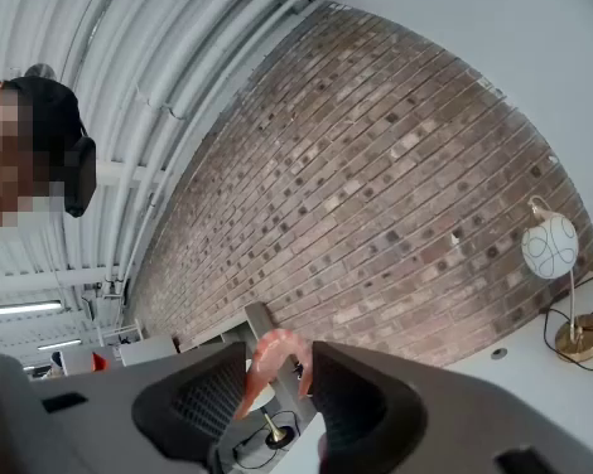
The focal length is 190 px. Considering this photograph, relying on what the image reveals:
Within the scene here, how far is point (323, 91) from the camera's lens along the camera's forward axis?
2.558ft

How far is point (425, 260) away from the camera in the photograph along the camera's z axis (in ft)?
1.928

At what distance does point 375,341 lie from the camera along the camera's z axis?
0.656 meters

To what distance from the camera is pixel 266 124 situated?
947 mm

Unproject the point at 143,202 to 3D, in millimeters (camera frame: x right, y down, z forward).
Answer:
(-1324, -330, 1351)

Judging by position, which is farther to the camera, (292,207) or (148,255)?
(148,255)

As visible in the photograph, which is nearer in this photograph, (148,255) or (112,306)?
(148,255)

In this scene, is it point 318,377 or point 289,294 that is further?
point 289,294

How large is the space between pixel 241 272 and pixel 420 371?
1.043m

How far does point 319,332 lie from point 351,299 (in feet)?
0.703

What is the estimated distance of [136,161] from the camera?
106.6 centimetres

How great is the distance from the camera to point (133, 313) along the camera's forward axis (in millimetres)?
2524

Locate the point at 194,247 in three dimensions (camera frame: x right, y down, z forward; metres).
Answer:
(-0.750, 0.072, 1.285)

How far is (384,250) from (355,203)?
0.667 ft

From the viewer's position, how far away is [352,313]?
70.8cm

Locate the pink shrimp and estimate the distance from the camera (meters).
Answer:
(270, 369), 0.097 meters

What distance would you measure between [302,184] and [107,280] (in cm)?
290.3

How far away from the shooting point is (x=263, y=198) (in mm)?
948
